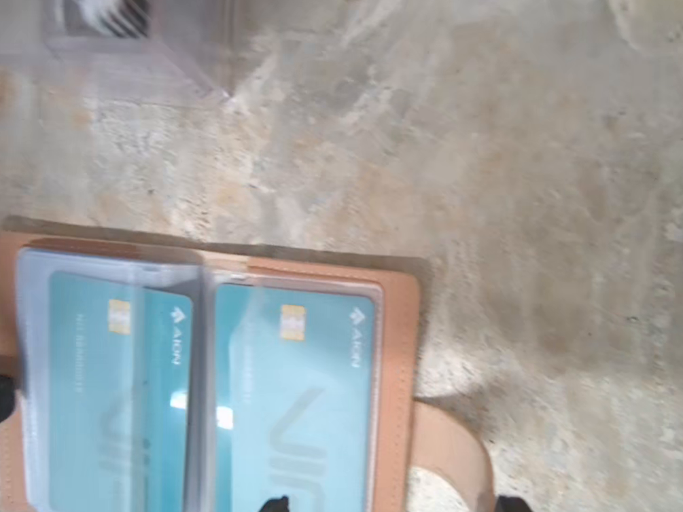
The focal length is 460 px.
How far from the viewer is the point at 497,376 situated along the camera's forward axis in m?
0.145

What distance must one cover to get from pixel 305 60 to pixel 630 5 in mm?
99

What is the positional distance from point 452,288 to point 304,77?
8.1 cm

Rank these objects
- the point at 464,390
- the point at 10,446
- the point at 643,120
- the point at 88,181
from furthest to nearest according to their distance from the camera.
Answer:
the point at 10,446, the point at 88,181, the point at 464,390, the point at 643,120

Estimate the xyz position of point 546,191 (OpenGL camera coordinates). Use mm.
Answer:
(64, 18, -135)

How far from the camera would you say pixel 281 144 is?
157mm

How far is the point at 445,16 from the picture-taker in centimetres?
13.8

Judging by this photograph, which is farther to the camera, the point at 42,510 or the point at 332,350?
the point at 42,510

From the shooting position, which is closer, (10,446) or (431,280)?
(431,280)

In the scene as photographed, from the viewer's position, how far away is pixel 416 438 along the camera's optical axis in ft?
0.508

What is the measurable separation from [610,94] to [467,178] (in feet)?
0.155

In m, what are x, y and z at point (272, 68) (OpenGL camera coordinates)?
(-0.022, 0.058, -0.155)

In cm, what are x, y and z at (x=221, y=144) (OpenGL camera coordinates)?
(-4.0, 3.5, -16.3)

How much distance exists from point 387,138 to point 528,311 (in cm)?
6.9

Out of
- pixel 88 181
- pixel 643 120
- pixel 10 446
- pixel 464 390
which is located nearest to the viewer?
pixel 643 120

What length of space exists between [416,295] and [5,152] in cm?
16.3

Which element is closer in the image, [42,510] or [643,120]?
[643,120]

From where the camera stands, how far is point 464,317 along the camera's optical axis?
5.75 inches

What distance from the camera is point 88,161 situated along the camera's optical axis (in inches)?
7.04

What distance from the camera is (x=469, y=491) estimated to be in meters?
0.150

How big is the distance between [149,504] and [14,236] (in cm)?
10.8

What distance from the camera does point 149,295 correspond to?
0.167m

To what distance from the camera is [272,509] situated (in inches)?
3.45
